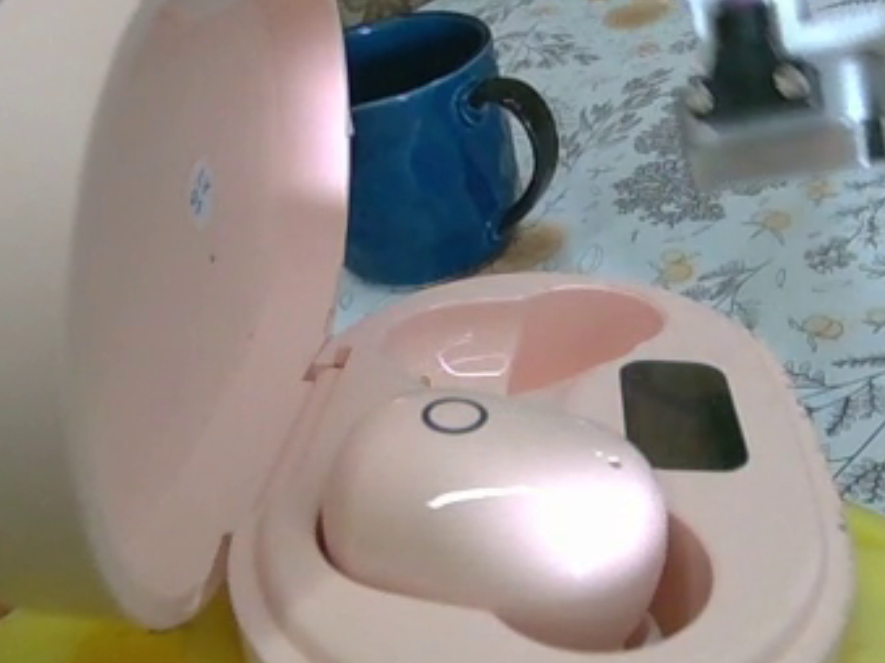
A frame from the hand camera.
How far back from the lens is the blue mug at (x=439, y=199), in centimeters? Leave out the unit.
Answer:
38.9
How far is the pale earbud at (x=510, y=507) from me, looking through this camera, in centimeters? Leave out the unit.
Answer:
5.7
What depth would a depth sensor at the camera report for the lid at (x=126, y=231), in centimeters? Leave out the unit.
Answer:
6.4
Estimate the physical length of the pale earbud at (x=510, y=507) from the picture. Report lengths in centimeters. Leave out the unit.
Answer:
2.0
